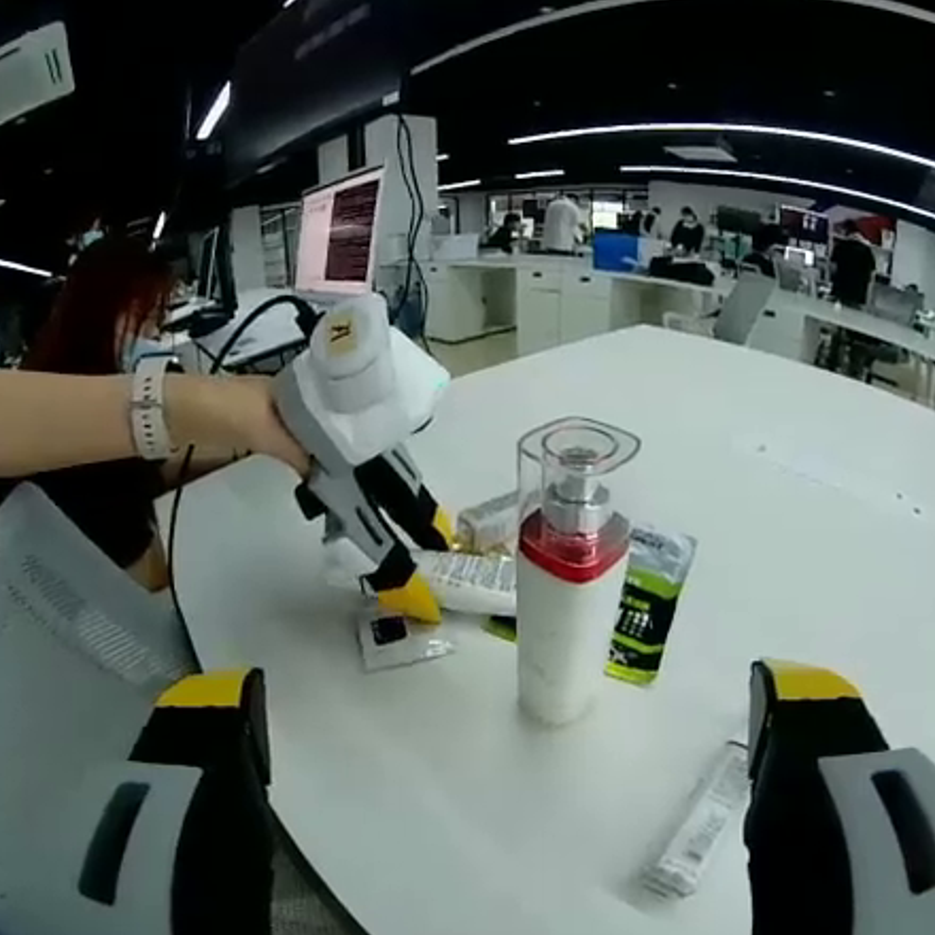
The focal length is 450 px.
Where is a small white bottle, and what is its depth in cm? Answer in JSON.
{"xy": [572, 534], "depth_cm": 16.5}
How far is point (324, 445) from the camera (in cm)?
21.2
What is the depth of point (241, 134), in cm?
58.8
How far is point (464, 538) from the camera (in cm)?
35.4
